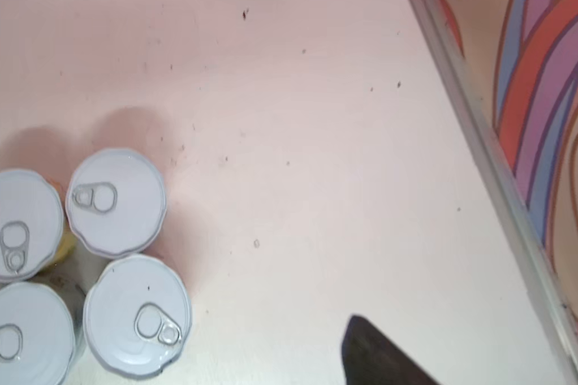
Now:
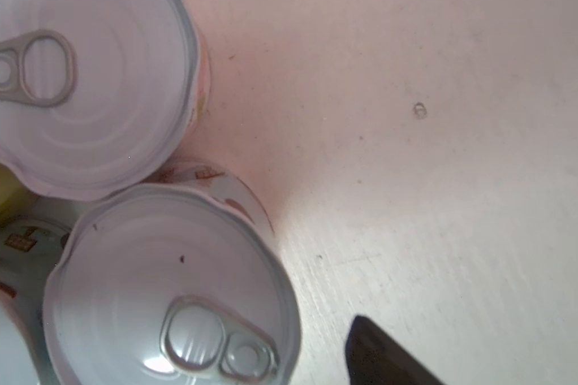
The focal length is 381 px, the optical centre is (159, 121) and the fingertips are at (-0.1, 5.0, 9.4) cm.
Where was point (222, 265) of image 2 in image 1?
[164, 291]
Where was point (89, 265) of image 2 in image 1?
[108, 286]
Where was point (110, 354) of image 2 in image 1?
[110, 329]
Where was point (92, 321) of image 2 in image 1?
[105, 312]
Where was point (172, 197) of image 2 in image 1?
[148, 261]
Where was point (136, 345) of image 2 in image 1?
[122, 325]
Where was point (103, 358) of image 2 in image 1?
[107, 331]
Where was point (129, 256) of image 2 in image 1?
[126, 284]
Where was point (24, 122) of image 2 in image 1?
[89, 219]
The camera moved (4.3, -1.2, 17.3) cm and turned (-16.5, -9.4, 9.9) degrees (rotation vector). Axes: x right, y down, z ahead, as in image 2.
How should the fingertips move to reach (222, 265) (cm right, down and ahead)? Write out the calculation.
In image 1: (164, 291)
Lens distortion: small, but non-square pixels can throw off triangulation
Depth ≈ 10.7 cm
Right of the camera ≈ 1.8 cm
Down from the camera ≈ 3.8 cm
Offset = (right, down, depth) - fingertips = (1.8, 3.8, 10.7) - (-0.1, 5.0, 9.4) = (1.9, -1.2, 1.3) cm
Between the fingers? no
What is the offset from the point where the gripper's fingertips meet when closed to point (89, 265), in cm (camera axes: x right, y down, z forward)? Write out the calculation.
In image 1: (108, 286)
Lens distortion: small
Corrected for the turn = (108, 286) rotated by (16.5, 9.4, -9.9) degrees = (190, 168)
Disparity in x = 190 - 89 = 101 px
Pixels from centre = 190 - 159 = 31 px
Depth = (focal length · move right - pixels from centre · move ahead) / disparity = (381 · 4.3 - 31 · 17.3) / 101 = (1638.3 - 536.3) / 101 = 1102 / 101 = 10.9 cm
Right of the camera ≈ -2.0 cm
Down from the camera ≈ 3.9 cm
Offset = (right, down, depth) - fingertips = (-2.0, 3.9, 10.9) - (-0.1, 5.0, 9.4) = (-1.9, -1.1, 1.5) cm
Between the fingers? no
